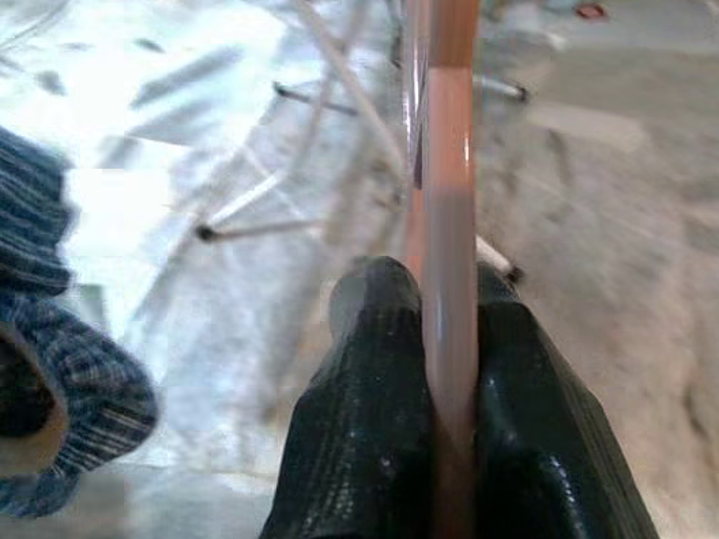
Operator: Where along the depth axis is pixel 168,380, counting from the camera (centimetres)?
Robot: 88.6 cm.
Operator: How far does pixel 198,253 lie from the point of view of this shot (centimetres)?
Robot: 105.7 cm.
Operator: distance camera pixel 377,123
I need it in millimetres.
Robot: 838 mm.
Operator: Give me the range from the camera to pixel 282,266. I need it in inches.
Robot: 40.0 in.
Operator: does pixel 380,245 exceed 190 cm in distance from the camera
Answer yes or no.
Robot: No.
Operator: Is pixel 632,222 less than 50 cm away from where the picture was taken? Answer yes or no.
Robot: No.
